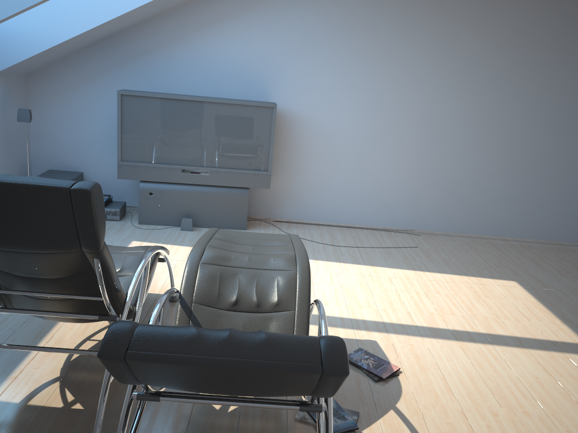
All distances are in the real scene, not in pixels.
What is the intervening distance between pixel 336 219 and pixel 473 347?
290 cm

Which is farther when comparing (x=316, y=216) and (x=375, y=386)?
(x=316, y=216)

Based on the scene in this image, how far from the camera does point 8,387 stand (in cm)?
268

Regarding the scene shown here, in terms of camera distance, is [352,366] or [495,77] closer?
[352,366]

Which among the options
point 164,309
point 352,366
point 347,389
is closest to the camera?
point 347,389

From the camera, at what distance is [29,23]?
4.93 meters

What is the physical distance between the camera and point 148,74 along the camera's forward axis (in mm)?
5737

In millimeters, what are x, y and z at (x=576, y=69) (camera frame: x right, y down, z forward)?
(3321, -1708, 5791)

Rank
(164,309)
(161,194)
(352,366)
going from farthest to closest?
(161,194)
(164,309)
(352,366)

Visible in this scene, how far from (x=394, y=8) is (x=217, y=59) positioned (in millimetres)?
2064

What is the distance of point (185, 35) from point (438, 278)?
12.4ft

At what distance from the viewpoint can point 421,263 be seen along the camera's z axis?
5193 millimetres

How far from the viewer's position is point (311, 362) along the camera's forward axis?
1.48 metres

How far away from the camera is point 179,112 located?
212 inches

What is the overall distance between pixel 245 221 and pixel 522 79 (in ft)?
11.9

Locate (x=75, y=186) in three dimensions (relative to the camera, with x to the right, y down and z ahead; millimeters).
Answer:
(-833, -116, 1952)

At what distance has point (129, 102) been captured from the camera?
530cm

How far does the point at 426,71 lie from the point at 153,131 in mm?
3167

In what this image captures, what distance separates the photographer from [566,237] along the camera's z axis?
20.8 ft

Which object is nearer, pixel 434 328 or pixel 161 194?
pixel 434 328

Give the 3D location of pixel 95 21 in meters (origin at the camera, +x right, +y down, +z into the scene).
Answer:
(-1.91, -1.93, 4.94)

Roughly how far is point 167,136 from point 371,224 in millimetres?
2661

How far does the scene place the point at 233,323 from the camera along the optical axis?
2645mm
